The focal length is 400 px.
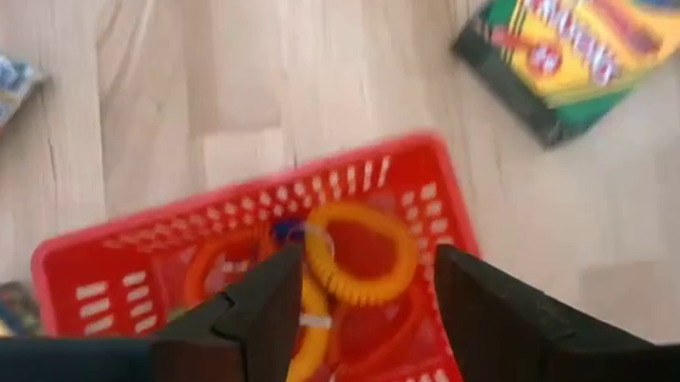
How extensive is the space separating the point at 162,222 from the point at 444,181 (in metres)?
0.104

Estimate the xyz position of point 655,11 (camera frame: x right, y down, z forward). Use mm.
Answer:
(141, -80, 175)

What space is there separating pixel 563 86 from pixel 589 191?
0.058 metres

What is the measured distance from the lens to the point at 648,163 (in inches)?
7.76

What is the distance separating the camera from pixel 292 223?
0.179 m

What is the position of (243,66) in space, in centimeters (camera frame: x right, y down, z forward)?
(-4.9, -6.4, 20.2)

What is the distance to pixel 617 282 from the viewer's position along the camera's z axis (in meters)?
0.192

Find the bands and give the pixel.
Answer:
[354, 299]

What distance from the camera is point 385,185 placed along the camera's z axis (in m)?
0.181

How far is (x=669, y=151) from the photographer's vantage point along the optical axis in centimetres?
19.8

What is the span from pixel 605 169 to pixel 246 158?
7.10 inches

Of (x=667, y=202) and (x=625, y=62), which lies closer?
(x=625, y=62)

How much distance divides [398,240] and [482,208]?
0.048 metres

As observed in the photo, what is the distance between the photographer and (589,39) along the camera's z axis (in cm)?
17.4

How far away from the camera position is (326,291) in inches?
6.72

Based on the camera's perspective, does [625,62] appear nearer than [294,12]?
Yes

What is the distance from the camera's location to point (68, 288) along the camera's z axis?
0.146 meters
